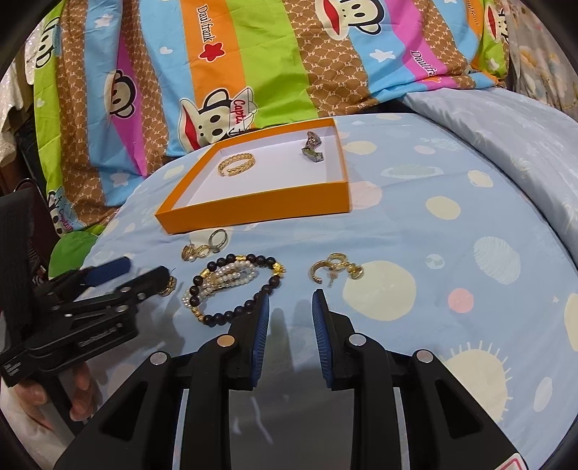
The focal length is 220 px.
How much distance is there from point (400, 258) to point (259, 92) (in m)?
0.494

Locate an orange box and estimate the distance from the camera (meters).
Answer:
(253, 213), 0.203 meters

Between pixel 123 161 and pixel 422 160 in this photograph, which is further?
pixel 123 161

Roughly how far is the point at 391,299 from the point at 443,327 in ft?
0.128

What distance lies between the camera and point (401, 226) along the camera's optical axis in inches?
6.47

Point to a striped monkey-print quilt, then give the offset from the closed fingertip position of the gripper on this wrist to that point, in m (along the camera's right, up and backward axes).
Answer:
(253, 65), offset (-0.091, 0.468, -0.282)

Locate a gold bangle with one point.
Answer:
(237, 163)

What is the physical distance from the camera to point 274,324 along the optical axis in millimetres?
137

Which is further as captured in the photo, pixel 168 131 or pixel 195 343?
pixel 168 131

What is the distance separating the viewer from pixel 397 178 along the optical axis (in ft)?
0.688

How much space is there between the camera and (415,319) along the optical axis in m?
0.113

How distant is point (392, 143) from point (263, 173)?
7.32 inches

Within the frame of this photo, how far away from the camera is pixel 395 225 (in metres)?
0.167

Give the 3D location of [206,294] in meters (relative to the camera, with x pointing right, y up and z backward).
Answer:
(-0.066, -0.040, -0.163)

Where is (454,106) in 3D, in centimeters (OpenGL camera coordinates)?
(29.5, 24.6, -26.3)

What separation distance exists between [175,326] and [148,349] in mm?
35

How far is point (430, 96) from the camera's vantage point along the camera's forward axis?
318 mm

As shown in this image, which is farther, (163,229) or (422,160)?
(163,229)

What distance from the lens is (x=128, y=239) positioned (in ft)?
0.883

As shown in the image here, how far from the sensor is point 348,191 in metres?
0.175
